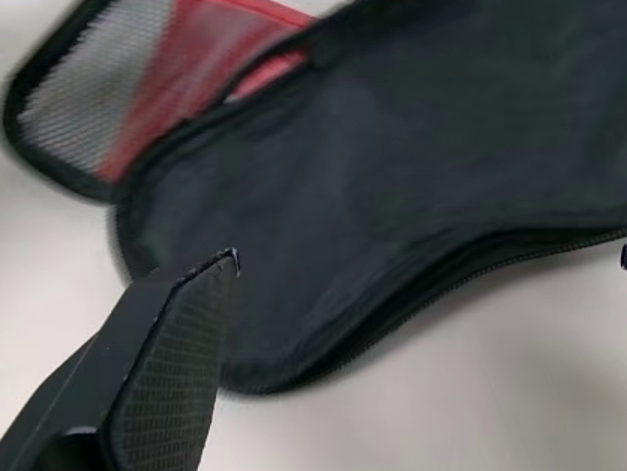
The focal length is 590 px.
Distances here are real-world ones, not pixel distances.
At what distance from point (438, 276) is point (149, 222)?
118 millimetres

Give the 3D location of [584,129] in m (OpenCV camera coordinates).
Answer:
(0.091, -0.036, 0.191)

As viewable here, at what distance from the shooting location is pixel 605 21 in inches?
8.25

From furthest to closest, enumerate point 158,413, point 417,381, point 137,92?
point 137,92 > point 417,381 > point 158,413

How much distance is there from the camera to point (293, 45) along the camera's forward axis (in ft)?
0.808

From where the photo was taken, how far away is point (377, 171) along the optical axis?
0.690 feet

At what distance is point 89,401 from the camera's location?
64 millimetres

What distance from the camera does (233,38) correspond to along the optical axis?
26.8cm

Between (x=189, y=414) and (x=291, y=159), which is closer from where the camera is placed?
(x=189, y=414)

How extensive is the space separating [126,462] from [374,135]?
0.563 ft

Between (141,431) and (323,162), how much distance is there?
0.163m

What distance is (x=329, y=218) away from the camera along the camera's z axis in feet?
0.682

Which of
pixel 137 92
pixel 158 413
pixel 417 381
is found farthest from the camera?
pixel 137 92

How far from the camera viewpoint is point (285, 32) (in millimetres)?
256

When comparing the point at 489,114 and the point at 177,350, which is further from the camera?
the point at 489,114

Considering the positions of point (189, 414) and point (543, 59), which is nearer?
point (189, 414)

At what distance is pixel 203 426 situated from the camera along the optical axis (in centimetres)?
8.8

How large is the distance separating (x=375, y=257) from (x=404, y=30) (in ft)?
0.349

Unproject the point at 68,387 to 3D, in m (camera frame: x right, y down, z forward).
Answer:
(-0.026, 0.016, 0.066)

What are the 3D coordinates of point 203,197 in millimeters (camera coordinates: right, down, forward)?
(-42, -15, 234)

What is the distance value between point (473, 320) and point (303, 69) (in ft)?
0.417

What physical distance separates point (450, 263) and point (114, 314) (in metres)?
0.120

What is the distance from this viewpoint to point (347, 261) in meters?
0.194
